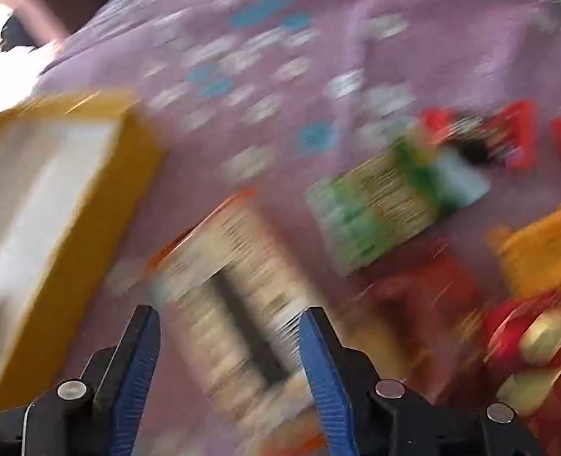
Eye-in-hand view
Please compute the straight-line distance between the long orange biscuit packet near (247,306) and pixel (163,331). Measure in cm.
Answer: Approx. 6.0 cm.
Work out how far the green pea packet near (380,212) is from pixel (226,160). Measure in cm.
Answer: Approx. 10.6 cm.
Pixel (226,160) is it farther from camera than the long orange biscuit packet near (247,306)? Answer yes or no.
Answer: Yes.
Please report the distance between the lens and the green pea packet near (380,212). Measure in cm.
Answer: Approx. 16.5 cm.
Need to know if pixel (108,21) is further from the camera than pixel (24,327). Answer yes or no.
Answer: Yes.
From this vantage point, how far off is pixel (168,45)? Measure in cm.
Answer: Approx. 30.3 cm.
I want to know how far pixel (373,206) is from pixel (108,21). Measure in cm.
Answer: Approx. 40.4 cm.
